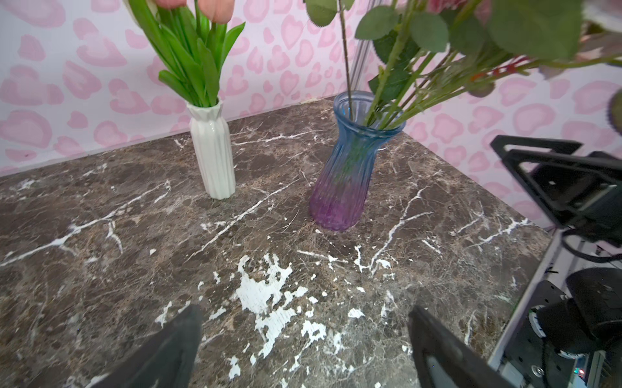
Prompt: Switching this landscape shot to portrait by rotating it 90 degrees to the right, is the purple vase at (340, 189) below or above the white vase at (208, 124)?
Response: below

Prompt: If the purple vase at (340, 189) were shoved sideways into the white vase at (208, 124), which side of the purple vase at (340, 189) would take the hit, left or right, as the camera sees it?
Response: left

